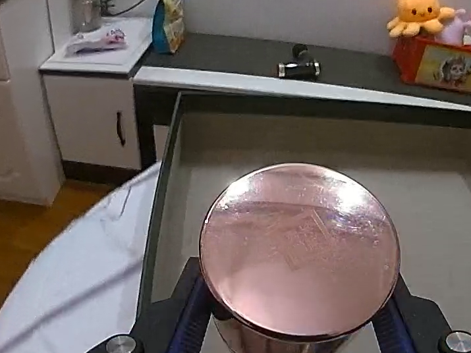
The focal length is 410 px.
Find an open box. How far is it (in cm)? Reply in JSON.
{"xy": [454, 203], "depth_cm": 33.1}
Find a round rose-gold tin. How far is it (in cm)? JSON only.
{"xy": [299, 259], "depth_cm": 8.7}
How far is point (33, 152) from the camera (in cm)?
105.0
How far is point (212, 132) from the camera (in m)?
0.33
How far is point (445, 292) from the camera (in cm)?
25.6
